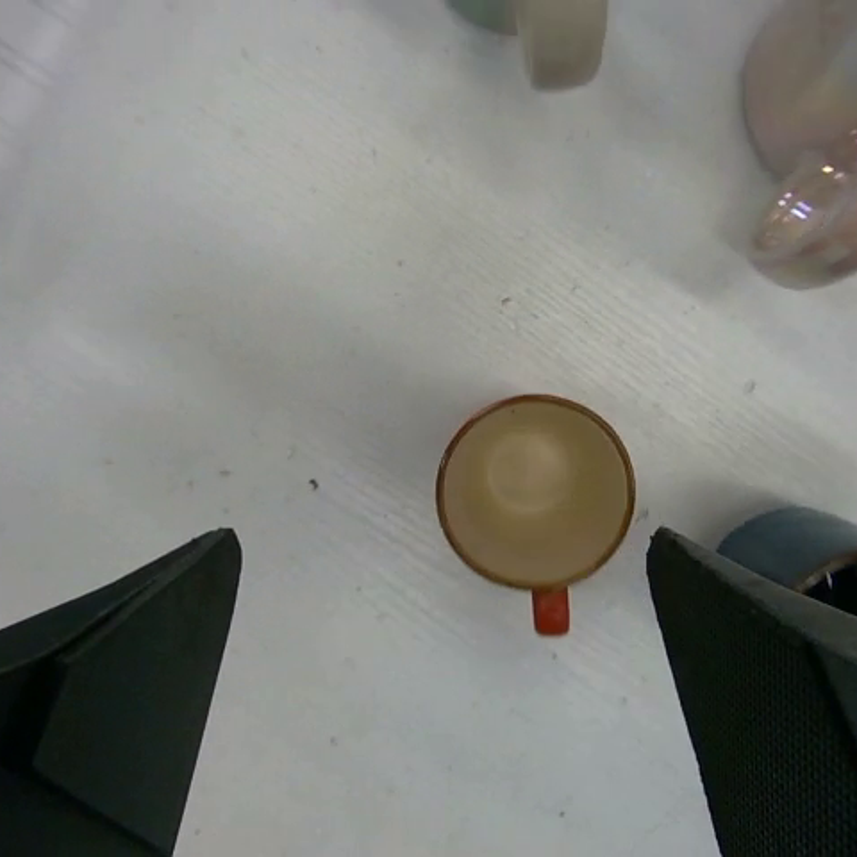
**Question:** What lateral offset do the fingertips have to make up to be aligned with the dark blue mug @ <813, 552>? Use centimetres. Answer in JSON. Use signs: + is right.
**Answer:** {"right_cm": 11.3}

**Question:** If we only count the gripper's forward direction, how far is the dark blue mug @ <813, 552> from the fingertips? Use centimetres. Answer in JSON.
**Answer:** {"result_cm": 2.7}

